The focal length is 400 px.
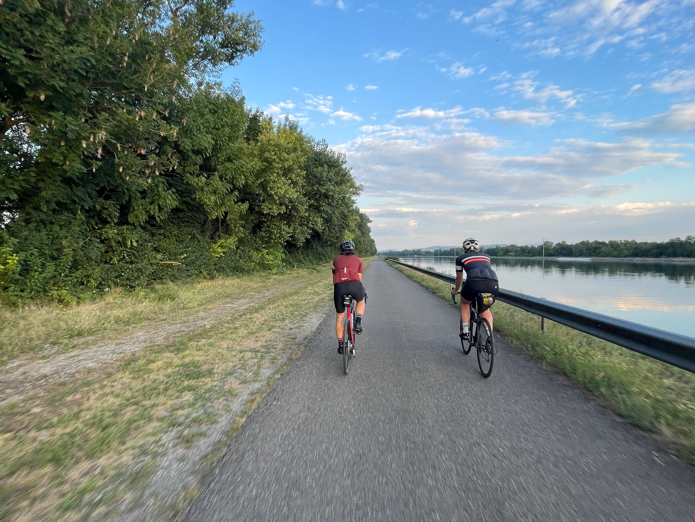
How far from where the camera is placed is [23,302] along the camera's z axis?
29.5ft

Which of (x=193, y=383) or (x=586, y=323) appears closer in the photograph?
(x=193, y=383)

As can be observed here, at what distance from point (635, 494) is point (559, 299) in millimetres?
12007

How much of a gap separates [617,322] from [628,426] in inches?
70.2

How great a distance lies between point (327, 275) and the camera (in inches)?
1102

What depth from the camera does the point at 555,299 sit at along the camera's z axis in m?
13.7

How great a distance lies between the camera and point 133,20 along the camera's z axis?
8945mm

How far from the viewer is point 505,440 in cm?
352

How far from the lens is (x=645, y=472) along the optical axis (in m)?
3.04

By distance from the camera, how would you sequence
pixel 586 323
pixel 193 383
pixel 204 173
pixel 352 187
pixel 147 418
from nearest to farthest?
pixel 147 418 → pixel 193 383 → pixel 586 323 → pixel 204 173 → pixel 352 187

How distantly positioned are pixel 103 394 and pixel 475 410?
13.9 feet

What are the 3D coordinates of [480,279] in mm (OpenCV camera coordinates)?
(1951, 280, 5939)

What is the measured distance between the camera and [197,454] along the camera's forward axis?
329 cm

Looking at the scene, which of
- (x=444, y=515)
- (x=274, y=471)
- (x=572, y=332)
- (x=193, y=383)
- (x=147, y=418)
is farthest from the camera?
(x=572, y=332)

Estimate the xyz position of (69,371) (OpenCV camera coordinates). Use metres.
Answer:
(-3.91, 1.56, 5.57)

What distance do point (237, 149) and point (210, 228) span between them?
4.81 metres

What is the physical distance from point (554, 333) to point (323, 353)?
4636 mm

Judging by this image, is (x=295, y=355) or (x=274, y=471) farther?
(x=295, y=355)

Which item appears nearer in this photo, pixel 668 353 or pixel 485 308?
pixel 668 353

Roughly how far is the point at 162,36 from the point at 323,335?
836 centimetres

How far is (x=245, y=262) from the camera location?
73.0ft

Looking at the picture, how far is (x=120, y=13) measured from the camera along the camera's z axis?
27.1ft

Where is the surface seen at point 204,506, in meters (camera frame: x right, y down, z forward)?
(-0.91, 1.56, 2.54)
